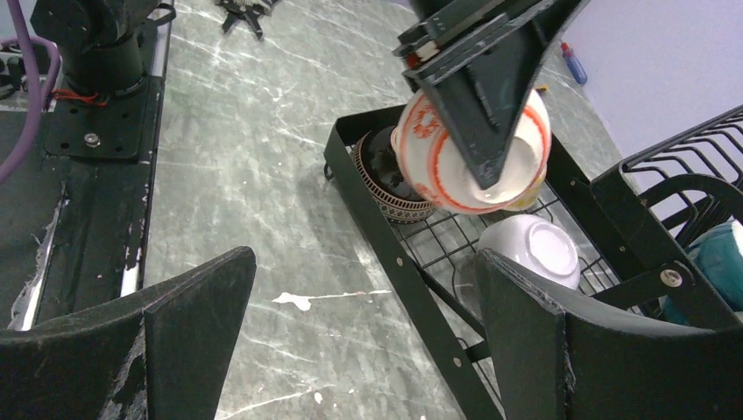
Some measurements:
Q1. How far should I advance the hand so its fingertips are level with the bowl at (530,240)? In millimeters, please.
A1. ~136 mm

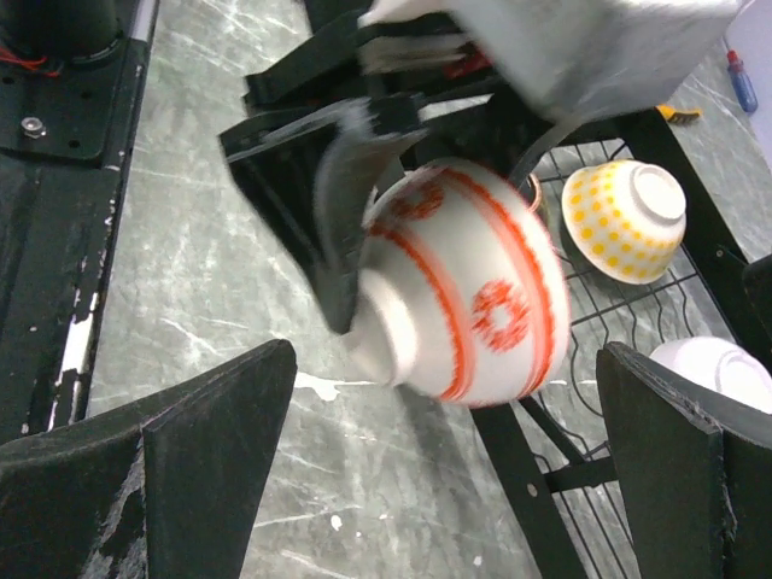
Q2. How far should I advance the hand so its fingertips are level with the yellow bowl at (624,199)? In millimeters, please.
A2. ~247 mm

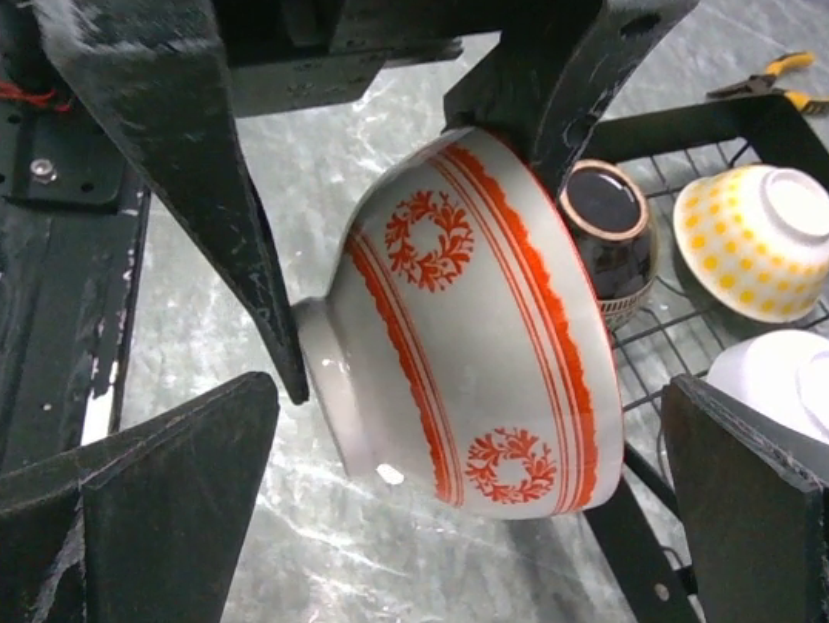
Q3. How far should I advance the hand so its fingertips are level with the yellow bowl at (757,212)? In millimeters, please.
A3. ~237 mm

